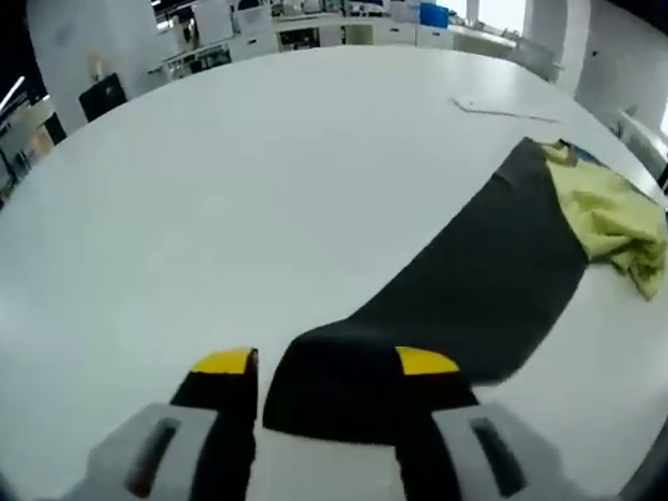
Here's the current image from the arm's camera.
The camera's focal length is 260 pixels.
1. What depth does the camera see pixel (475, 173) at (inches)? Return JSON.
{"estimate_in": 10.0}
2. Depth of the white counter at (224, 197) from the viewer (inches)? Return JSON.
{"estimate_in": 9.6}
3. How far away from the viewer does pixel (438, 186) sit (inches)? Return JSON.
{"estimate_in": 9.5}
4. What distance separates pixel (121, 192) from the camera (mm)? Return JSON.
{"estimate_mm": 273}
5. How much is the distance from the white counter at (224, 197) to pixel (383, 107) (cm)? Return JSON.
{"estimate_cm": 27.1}
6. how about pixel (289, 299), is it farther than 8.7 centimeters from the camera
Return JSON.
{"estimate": true}
